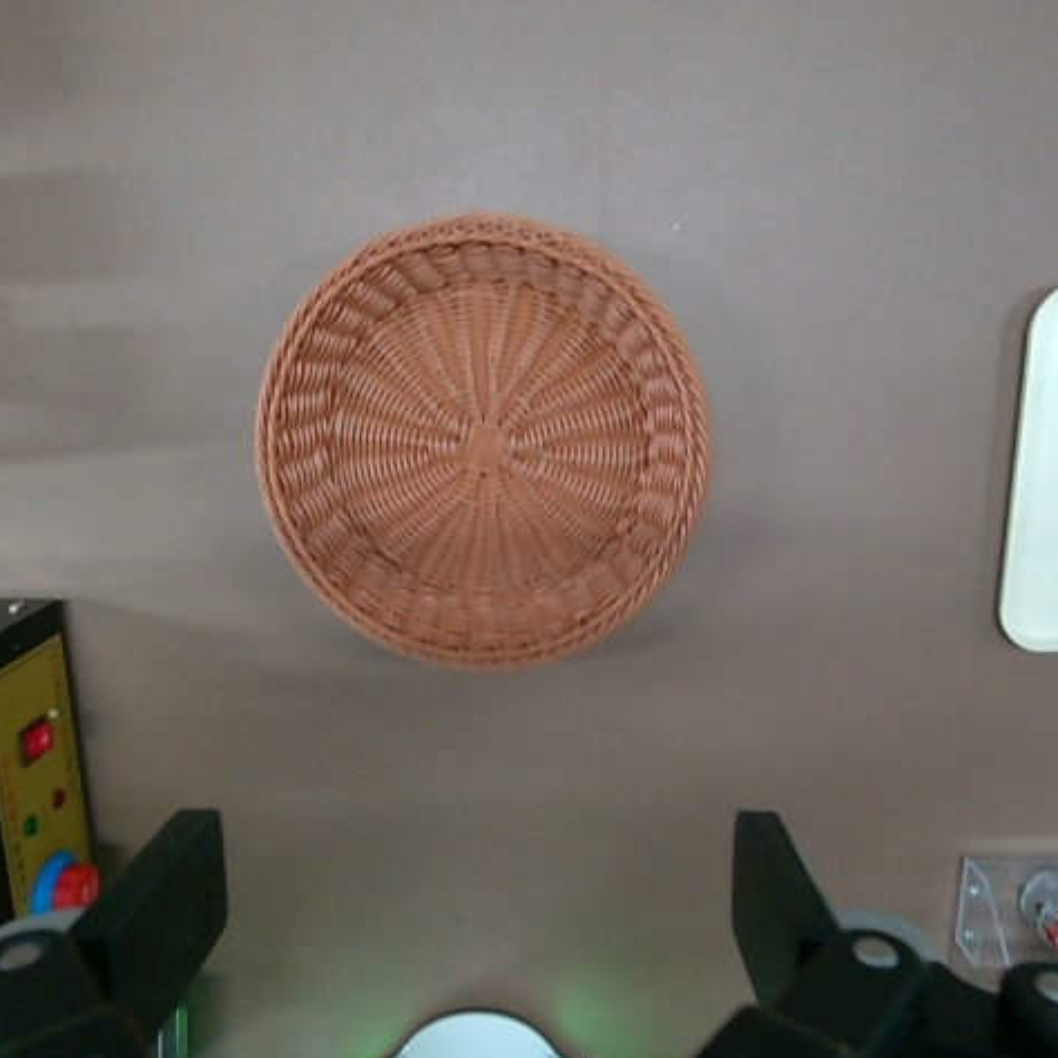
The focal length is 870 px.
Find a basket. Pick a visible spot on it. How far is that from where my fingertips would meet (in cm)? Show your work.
Where the fingertips would meet: pixel (486, 824), depth: about 16.3 cm
Basket: pixel (483, 414), depth: about 59.4 cm
Forward = object depth - fingertip depth = 59.4 - 16.3 = 43.1 cm
Right of the fingertips: about -3.4 cm
Down from the fingertips: about -14.4 cm
Total distance = sqrt(forward^2 + right^2 + down^2) = sqrt(43.1^2 + (-3.4)^2 + (-14.4)^2) = 45.6 cm
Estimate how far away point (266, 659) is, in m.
0.648
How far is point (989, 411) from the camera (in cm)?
61.1
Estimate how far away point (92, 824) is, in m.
0.678
